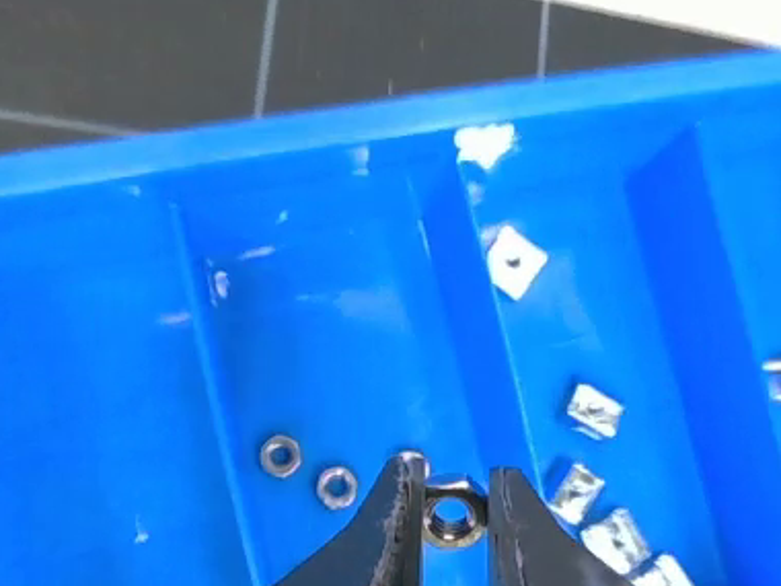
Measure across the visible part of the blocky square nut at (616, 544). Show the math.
Real size ≈ 2.2 cm
Edges: (602, 520), (631, 570)
Apparent size = √((631 − 602)² + (570 − 520)²) = 58 px
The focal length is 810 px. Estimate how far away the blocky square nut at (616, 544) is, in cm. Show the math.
Distance = focal length × real size / apparent size = 810 × 2.2 / 58 = 30.7 cm
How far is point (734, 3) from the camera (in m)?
0.339
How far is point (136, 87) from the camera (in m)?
0.282
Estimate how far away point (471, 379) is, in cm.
28.1
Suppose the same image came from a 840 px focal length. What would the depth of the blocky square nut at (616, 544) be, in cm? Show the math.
Distance = focal length × real size / apparent size = 840 × 2.2 / 58 = 31.9 cm
